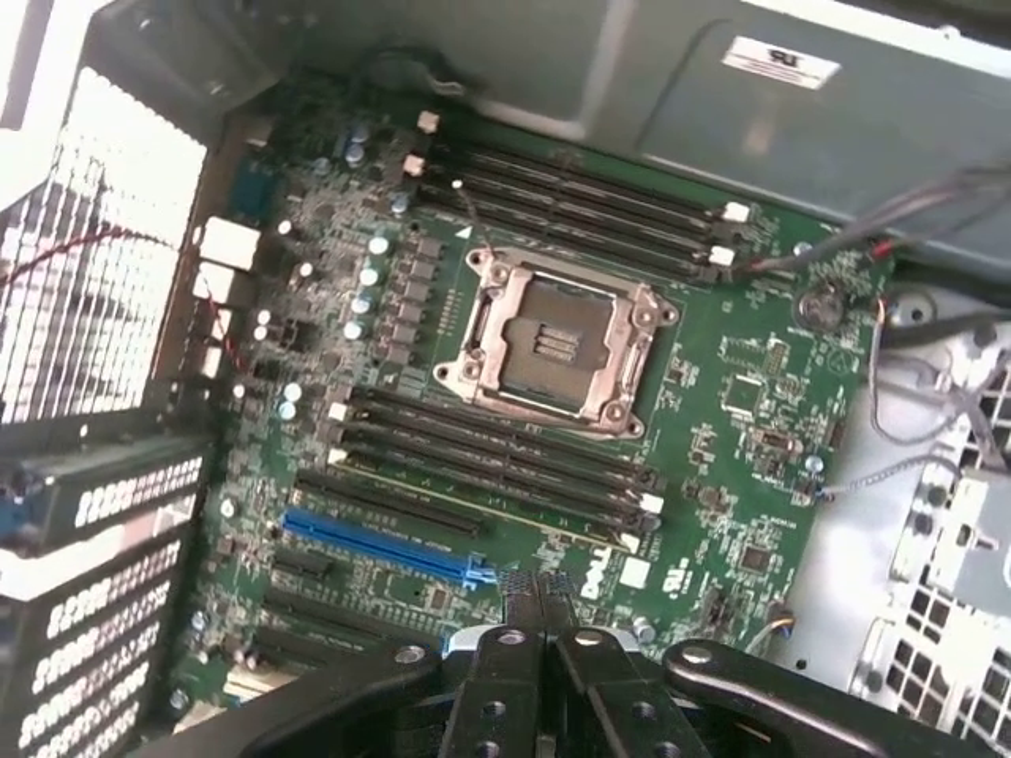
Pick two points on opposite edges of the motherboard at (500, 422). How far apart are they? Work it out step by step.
Physical size ≈ 28.5 cm
Endpoints: (230, 388), (830, 465)
Apparent size = √((830 − 230)² + (465 − 388)²) = 605 px
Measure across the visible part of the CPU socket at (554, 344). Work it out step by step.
Physical size ≈ 8.3 cm
Endpoints: (470, 320), (642, 369)
Apparent size = √((642 − 470)² + (369 − 320)²) = 179 px
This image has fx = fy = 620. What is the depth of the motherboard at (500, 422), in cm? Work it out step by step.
Depth = focal length × physical size / apparent size = 620 × 28.5 / 605 = 29.2 cm
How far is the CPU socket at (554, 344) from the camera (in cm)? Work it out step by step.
Depth = focal length × physical size / apparent size = 620 × 8.3 / 179 = 28.7 cm
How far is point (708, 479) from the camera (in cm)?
29.7
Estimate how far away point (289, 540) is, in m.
0.30
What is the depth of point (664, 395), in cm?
29.6
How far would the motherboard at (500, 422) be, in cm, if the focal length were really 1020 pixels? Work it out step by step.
Depth = focal length × physical size / apparent size = 1020 × 28.5 / 605 = 48.0 cm
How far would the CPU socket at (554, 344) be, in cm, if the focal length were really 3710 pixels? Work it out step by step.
Depth = focal length × physical size / apparent size = 3710 × 8.3 / 179 = 172.0 cm
